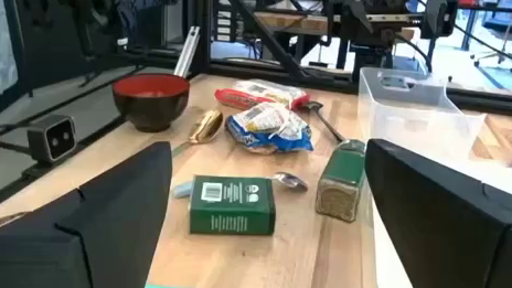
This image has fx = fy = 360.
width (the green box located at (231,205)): 79mm.
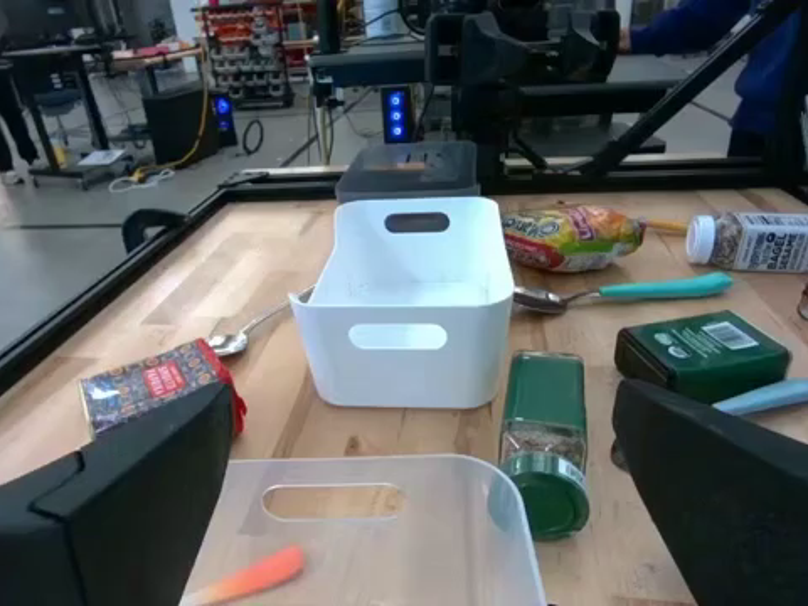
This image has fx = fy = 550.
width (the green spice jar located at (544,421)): 41mm.
